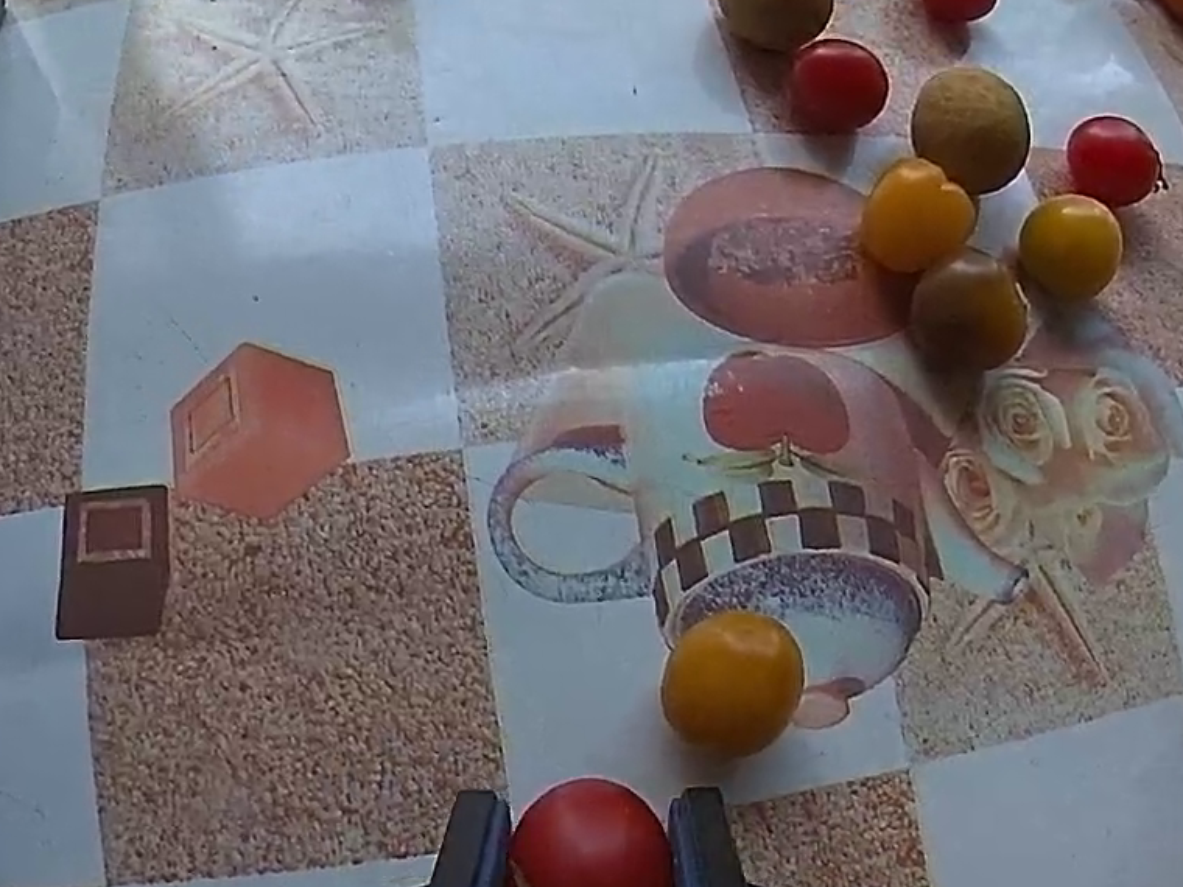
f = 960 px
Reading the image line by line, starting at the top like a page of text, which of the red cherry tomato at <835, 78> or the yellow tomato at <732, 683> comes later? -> the yellow tomato
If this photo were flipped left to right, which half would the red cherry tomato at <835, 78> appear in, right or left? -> left
